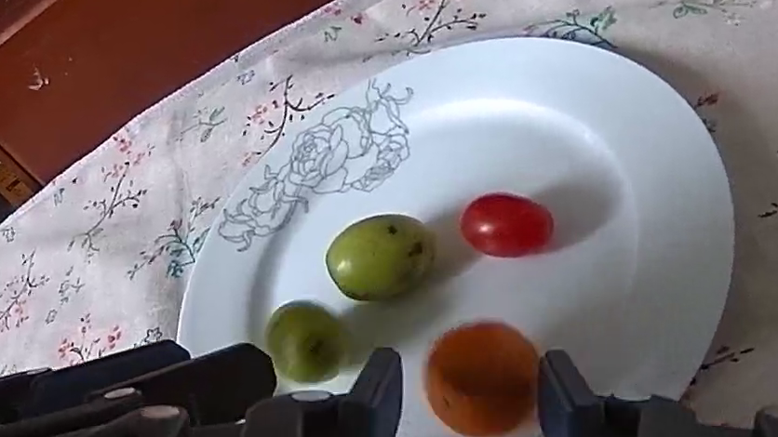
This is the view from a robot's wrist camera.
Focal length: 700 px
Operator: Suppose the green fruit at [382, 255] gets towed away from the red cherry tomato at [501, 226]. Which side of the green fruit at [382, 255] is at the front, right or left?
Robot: Left.
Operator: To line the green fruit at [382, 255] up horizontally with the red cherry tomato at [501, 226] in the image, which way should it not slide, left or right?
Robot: Left.
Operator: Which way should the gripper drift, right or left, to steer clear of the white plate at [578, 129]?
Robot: Left.
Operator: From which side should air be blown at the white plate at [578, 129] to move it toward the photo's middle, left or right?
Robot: Right.
